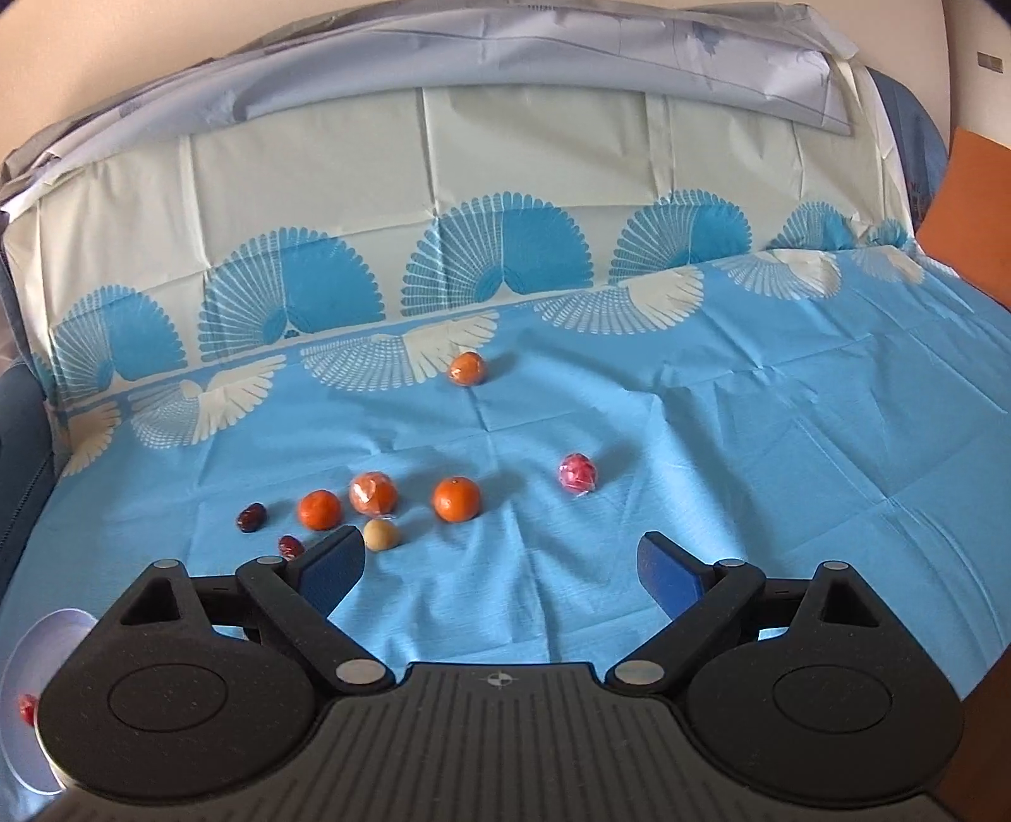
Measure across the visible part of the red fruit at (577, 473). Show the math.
Actual size ≈ 3.2 cm
Endpoints: (577, 453), (577, 493)
Size in the image = 493 − 453 = 40 px
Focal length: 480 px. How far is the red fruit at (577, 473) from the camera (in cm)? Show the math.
Distance from the camera = focal length × actual size / size in the image = 480 × 3.2 / 40 = 38.4 cm
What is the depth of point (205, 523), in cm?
39.5
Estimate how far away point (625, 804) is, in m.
0.035
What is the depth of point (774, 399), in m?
0.434
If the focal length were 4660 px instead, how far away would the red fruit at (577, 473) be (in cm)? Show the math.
Distance from the camera = focal length × actual size / size in the image = 4660 × 3.2 / 40 = 372.8 cm
